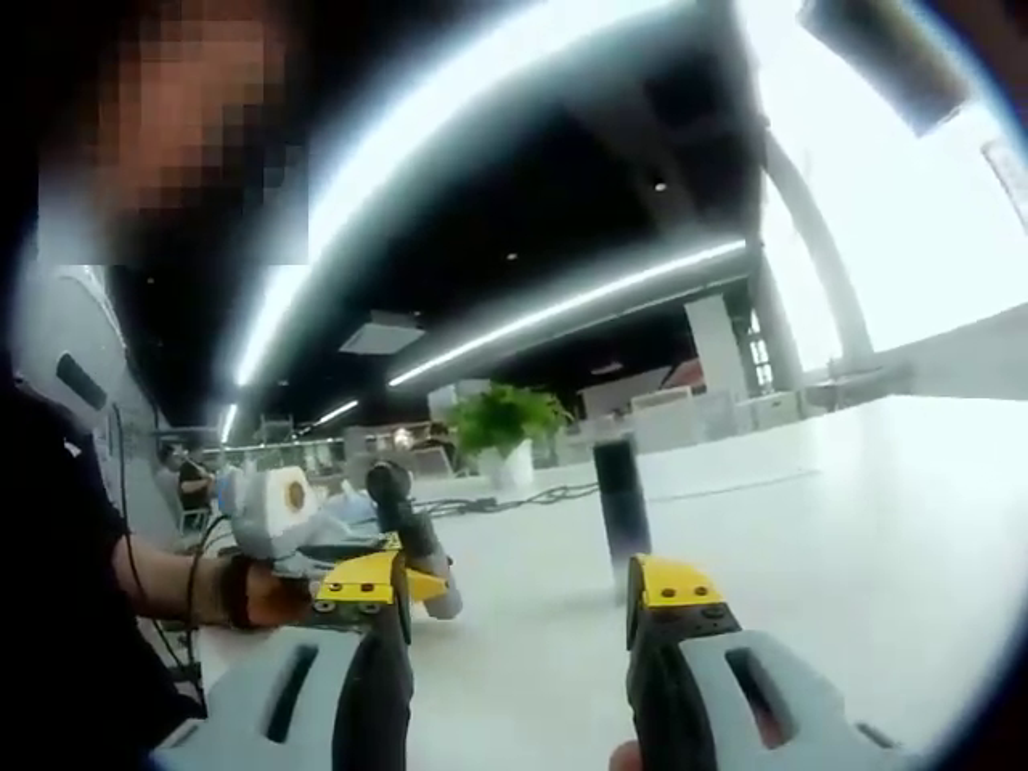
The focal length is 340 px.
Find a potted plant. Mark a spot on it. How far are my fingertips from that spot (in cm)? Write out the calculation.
Where the fingertips would meet: pixel (558, 535), depth ≈ 12.8 cm
Potted plant: pixel (498, 421), depth ≈ 93.2 cm
Ahead = object depth - fingertip depth = 93.2 - 12.8 = 80.4 cm
Right of the fingertips ≈ -9.7 cm
Down from the fingertips ≈ 1.4 cm
Total distance = √(ahead² + right² + down²) = √(80.4² + (-9.7)² + 1.4²) = 81.0 cm
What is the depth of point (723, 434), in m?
1.16
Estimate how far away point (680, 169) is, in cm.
215.2
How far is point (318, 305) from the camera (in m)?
3.03
